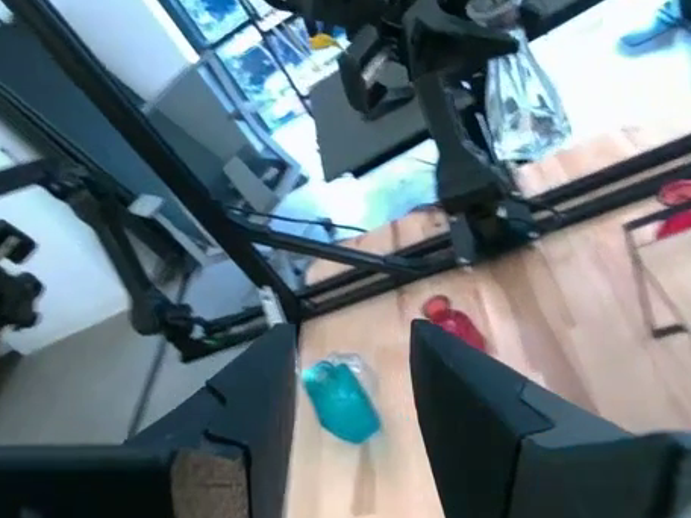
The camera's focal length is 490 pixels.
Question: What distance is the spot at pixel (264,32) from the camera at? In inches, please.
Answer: 127.8 inches.

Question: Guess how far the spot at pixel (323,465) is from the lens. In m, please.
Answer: 0.667 meters.

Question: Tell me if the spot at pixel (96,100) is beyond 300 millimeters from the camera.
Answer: Yes.

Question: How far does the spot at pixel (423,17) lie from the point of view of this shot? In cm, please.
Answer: 34.4 centimeters.

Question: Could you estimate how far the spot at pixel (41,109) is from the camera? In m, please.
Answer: 2.727 meters.

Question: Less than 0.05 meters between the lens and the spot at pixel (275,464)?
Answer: No.

